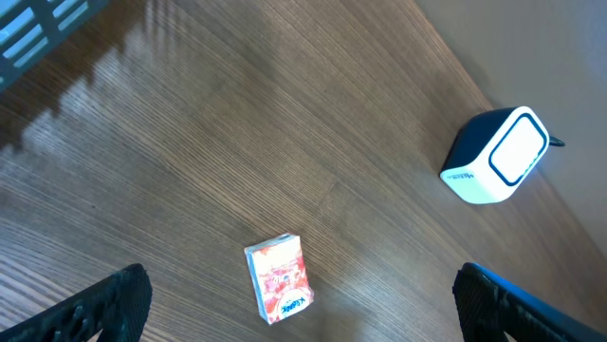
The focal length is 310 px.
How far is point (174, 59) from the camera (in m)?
0.286
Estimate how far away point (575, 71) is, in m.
0.399
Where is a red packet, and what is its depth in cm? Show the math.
Location: (275, 257)
Opposite edges: (270, 239), (289, 316)
Size in pixels = √((289 - 270)² + (316 - 239)²) = 79 px
Actual size ≈ 7.6 cm
Distance = focal length · actual size / size in pixels = 310 · 7.6 / 79 = 29.8 cm
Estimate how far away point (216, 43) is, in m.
0.305
